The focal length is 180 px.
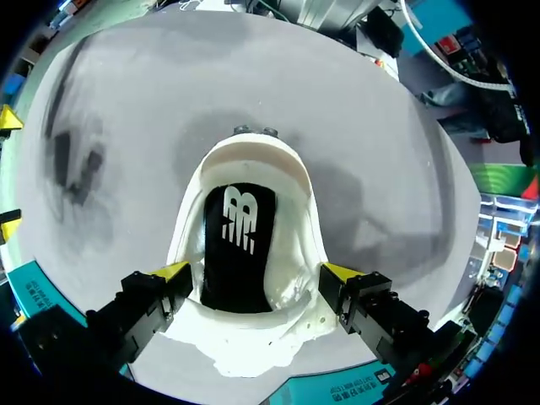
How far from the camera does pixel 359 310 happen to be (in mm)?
58

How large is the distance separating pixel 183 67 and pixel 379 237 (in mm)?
349

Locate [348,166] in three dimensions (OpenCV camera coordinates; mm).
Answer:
(103, -43, 197)

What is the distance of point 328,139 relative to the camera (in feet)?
0.625

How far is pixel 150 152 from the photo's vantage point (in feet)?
0.550

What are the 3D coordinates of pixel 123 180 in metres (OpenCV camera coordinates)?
(-0.168, -0.026, 0.166)

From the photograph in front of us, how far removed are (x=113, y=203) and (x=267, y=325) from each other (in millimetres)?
218

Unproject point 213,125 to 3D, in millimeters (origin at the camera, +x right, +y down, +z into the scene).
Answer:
(-54, -82, 174)

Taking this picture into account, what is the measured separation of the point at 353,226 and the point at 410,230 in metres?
0.136

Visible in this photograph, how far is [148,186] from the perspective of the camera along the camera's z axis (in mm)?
171

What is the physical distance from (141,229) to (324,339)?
0.321 meters

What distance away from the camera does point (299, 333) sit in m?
0.108

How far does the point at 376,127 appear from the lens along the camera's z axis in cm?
19.7

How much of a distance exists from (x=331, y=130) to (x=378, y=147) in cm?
7.8

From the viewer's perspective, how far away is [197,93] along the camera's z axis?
167 mm

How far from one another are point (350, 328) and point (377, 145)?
0.738 feet

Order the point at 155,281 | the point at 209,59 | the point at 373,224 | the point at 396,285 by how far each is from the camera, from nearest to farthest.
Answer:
the point at 155,281
the point at 209,59
the point at 373,224
the point at 396,285

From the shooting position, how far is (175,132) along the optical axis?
0.556ft

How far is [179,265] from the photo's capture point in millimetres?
91

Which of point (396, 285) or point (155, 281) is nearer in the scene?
point (155, 281)

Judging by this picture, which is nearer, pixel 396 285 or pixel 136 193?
pixel 136 193

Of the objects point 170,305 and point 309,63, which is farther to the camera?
point 309,63

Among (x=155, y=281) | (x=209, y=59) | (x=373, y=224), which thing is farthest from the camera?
(x=373, y=224)
